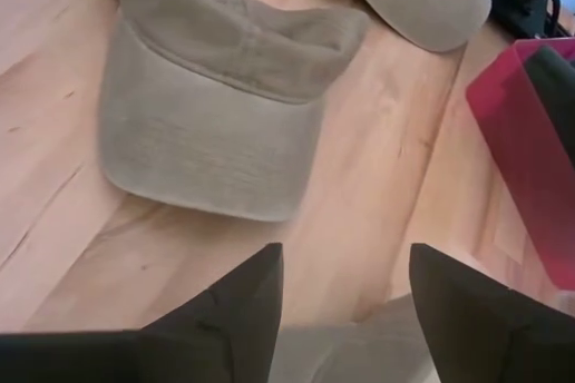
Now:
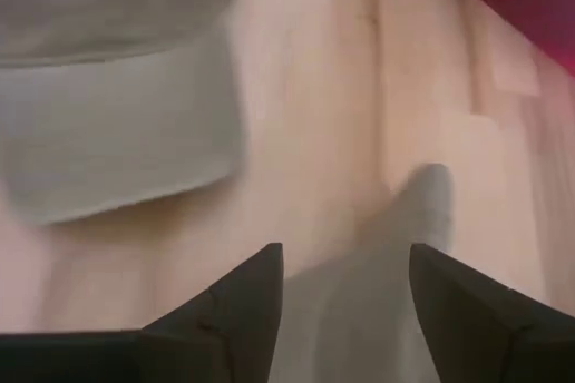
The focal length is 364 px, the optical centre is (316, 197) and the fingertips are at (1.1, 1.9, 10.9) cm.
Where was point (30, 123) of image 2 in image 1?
[165, 109]
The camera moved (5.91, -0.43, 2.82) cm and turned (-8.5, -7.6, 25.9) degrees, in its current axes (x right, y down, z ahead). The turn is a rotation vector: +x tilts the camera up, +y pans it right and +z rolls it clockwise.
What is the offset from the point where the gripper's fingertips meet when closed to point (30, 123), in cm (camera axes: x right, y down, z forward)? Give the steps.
In image 1: (165, 109)
Lens distortion: small
Corrected for the turn = (165, 109) rotated by (8.5, 7.6, -25.9) degrees = (179, 122)
Shift in x = 179 - 30 = 149 px
Pixels from centre = 179 - 316 = -137 px
Depth = (focal length * move right - pixels from centre * move ahead) / shift = (364 * 5.91 - (-137) * 2.82) / 149 = (2151.24 - (-386.34)) / 149 = 2537.58 / 149 = 17.0 cm
Right of the camera = (x - centre x) * depth / focal length = (30 - 316) * 17.0 / 364 = -13.4 cm
Down from the camera = (y - centre y) * depth / focal length = (123 - 197) * 17.0 / 364 = -3.5 cm
From the fingertips = (right, down, depth) - fingertips = (-13.4, -3.5, 17.0) - (1.1, 1.9, 10.9) = (-14.5, -5.4, 6.1) cm
Between the fingers? no
